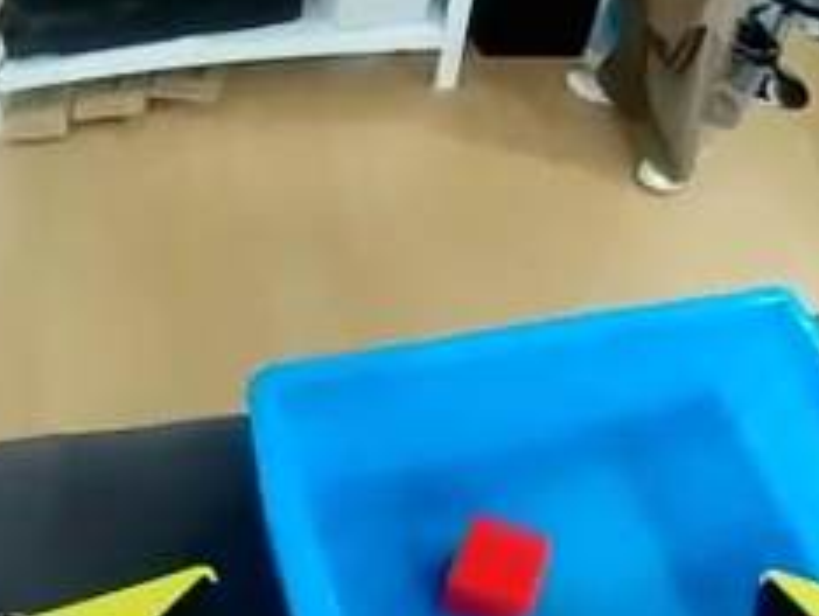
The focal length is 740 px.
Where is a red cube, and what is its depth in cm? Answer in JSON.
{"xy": [495, 572], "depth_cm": 23.4}
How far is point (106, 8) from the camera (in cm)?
130.9
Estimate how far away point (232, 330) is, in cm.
118.9
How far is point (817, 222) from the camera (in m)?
1.724
